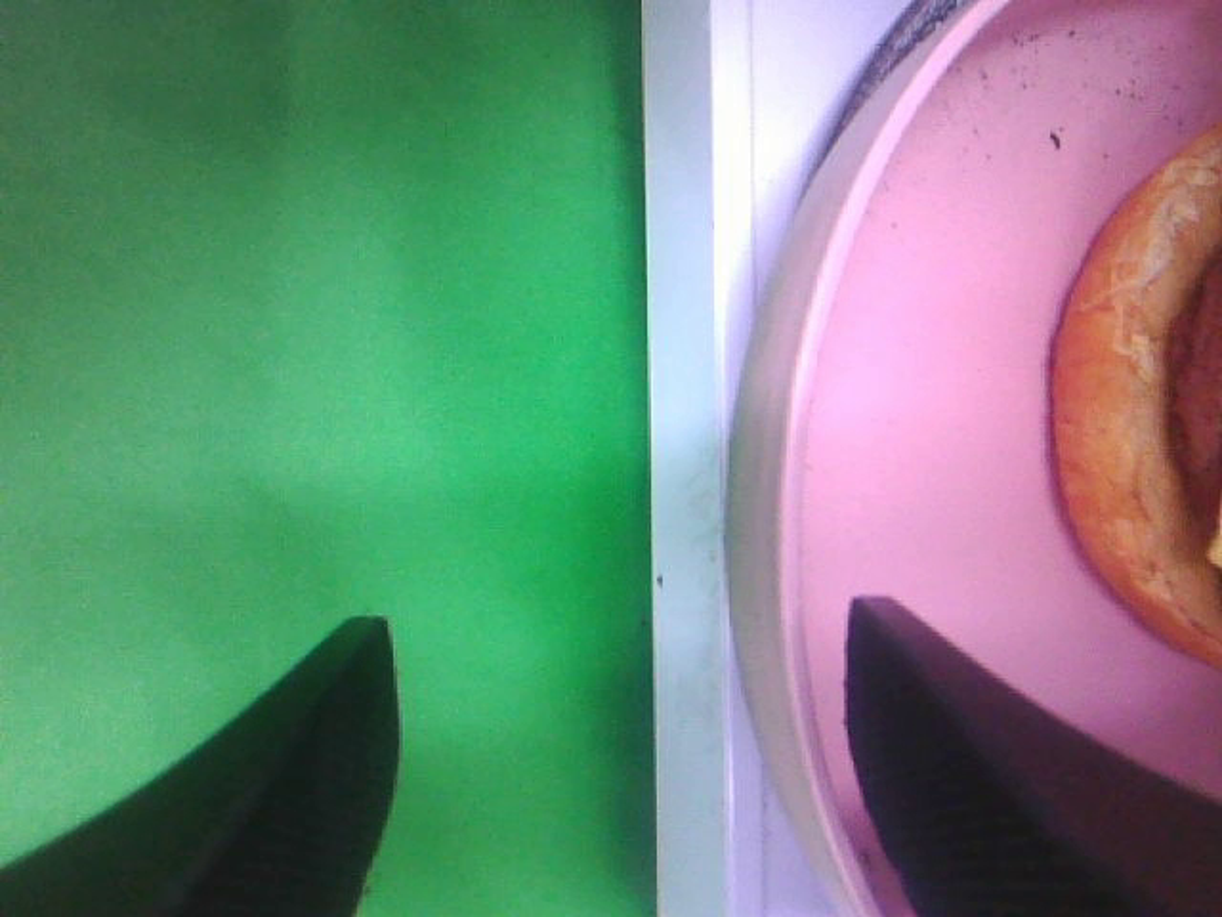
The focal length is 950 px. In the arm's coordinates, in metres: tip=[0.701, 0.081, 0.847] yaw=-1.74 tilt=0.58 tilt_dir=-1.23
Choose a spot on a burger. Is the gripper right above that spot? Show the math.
Burger: at (1146, 440)
Going straight down, the gripper lands at: (383, 533)
Error right in the picture ≈ 0.120 m
Error up in the picture ≈ 0.023 m
Picture right, in the arm's axes = (cos(yaw), sin(yaw)) = (cos(-1.74), sin(-1.74)) = (-0.168, -0.986)
Picture up, in the arm's axes = (-sin(yaw), cos(yaw)) = (0.986, -0.168)
Move = error right × picture right + error up × picture up = 0.120 × (-0.168, -0.986) + 0.023 × (0.986, -0.168) = (0.003, -0.122) m
New position = tip + move = (0.701, 0.081) + (0.003, -0.122) = (0.704, -0.041) m
Distance to move = √(0.003² + (-0.122)²) = 0.122 m
Lined up (within 0.02 m)? 0.122 ≥ 0.02, so no
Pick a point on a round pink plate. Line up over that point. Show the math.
Round pink plate: at (936, 383)
Going straight down, the gripper lands at: (383, 533)
Error right in the picture ≈ 0.093 m
Error up in the picture ≈ 0.033 m
Picture right, in the arm's axes = (cos(yaw), sin(yaw)) = (cos(-1.74), sin(-1.74)) = (-0.168, -0.986)
Picture up, in the arm's axes = (-sin(yaw), cos(yaw)) = (0.986, -0.168)
Move = error right × picture right + error up × picture up = 0.093 × (-0.168, -0.986) + 0.033 × (0.986, -0.168) = (0.017, -0.097) m
New position = tip + move = (0.701, 0.081) + (0.017, -0.097) = (0.718, -0.016) m
Distance to move = √(0.017² + (-0.097)²) = 0.098 m
Lined up to begin with (within 0.02 m)? 0.098 ≥ 0.02, so no
